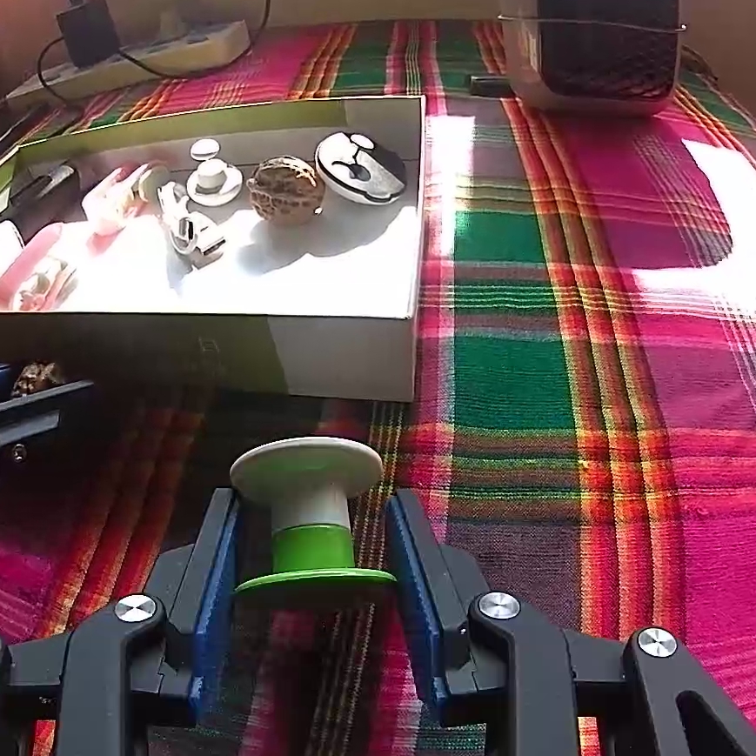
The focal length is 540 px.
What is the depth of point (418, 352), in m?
0.171
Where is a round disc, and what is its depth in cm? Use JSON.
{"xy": [286, 465], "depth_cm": 10.9}
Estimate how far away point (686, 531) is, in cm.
11.5
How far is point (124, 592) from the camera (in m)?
0.133
